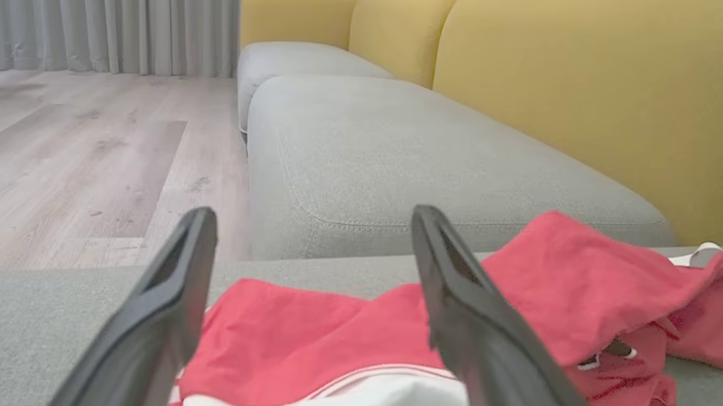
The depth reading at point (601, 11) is 37.8 inches.
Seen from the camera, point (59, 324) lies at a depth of 11.9 inches.
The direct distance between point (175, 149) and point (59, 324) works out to 64.5 inches.
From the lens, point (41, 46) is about 122.4 inches away.
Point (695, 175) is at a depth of 29.7 inches.
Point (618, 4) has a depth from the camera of 36.5 inches.
